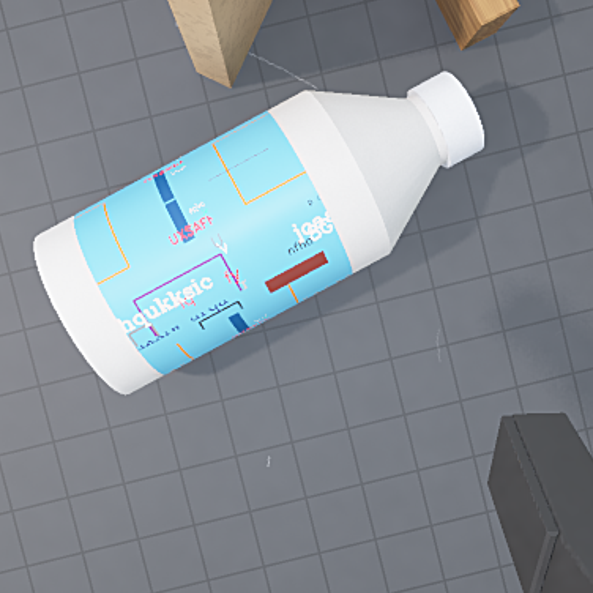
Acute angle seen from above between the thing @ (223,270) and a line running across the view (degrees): 28
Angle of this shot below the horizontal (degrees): 88
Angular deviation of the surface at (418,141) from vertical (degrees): 56
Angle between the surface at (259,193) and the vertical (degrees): 81
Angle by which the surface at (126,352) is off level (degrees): 37
